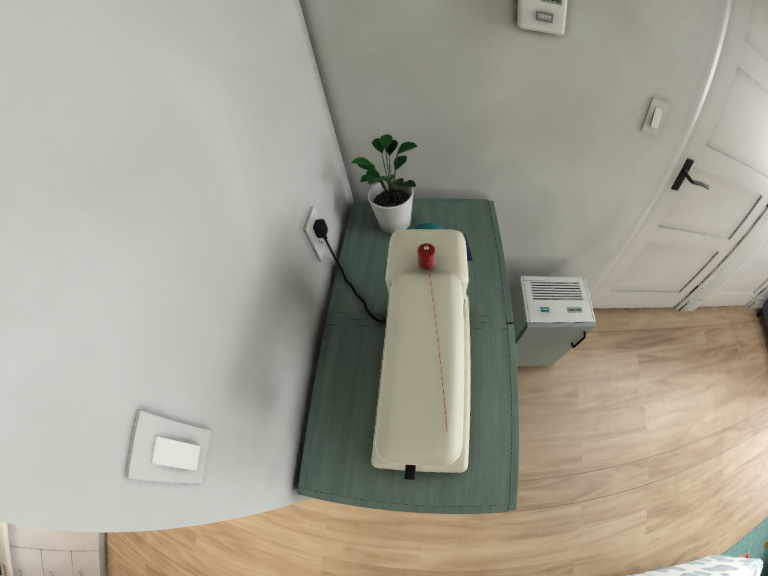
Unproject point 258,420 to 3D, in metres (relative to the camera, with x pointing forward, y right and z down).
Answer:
(0.416, -0.202, 0.214)

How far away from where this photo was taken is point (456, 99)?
626 millimetres

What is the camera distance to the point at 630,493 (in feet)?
2.851

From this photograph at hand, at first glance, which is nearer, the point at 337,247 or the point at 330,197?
the point at 330,197

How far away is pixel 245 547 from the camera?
39.14 inches

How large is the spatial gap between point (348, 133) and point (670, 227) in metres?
1.348

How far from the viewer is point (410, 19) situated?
1.508 feet

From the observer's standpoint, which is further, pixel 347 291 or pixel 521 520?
pixel 521 520

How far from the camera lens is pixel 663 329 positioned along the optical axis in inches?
50.23

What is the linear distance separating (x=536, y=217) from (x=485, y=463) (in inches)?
32.13

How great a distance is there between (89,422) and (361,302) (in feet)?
1.980

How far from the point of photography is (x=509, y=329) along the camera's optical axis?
0.620 meters

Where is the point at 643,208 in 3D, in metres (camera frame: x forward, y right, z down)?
(0.774, 0.963, -0.295)

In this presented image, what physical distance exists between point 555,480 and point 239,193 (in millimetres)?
1595

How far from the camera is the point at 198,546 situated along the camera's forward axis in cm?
97.4

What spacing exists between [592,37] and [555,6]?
134mm

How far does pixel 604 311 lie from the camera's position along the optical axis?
4.676 feet

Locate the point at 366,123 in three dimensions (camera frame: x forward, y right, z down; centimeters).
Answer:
(71.7, -4.7, -44.5)

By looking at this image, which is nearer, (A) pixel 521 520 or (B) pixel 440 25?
(B) pixel 440 25

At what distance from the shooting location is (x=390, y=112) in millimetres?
682

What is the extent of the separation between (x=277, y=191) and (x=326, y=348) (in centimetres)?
35.8

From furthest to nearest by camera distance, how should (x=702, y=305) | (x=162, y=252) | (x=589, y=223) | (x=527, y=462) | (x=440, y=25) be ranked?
(x=702, y=305) > (x=527, y=462) > (x=589, y=223) > (x=440, y=25) > (x=162, y=252)

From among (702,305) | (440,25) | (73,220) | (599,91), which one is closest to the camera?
(73,220)
